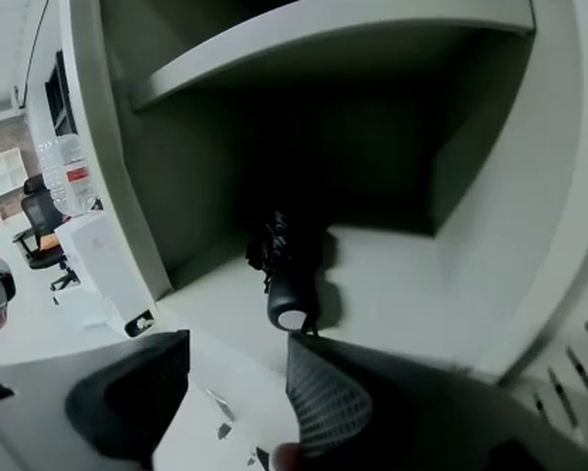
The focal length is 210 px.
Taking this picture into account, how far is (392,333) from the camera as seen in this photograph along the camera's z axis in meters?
0.166

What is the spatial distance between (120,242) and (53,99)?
4111 millimetres

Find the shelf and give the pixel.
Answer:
(348, 23)

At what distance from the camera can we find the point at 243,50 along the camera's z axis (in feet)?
0.308

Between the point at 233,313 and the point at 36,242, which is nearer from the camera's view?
the point at 233,313

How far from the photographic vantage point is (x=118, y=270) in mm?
979

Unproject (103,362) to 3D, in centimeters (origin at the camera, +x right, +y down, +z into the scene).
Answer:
(-5.5, 4.1, 4.3)

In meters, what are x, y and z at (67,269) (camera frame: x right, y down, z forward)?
(-2.508, 0.433, 1.535)

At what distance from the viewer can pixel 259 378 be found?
0.510 ft

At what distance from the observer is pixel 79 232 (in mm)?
746

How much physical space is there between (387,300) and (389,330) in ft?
0.114

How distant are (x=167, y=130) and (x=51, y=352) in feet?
6.808

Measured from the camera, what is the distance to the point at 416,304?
0.190 m

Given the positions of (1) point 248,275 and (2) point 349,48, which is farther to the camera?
(1) point 248,275

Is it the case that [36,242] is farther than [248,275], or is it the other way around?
[36,242]

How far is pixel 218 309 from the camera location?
0.616ft

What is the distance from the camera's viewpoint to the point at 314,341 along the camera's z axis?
9.1 cm

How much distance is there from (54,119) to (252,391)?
13.774 feet

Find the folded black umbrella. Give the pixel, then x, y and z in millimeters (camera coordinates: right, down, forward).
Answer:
[286,270], at (-6, 30, 179)
